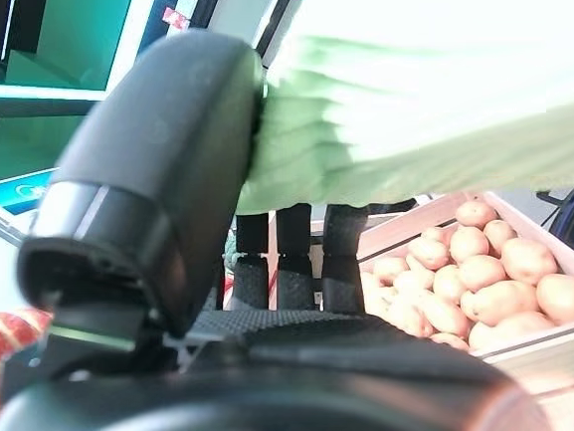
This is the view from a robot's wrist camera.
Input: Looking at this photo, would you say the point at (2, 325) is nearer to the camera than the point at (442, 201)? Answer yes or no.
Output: Yes.
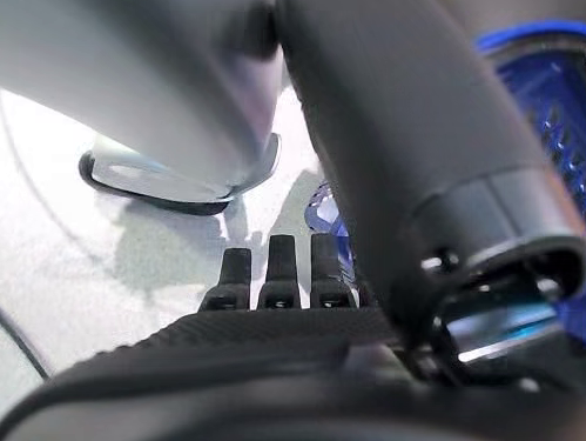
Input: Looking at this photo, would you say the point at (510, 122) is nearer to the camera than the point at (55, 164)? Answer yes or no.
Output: Yes.
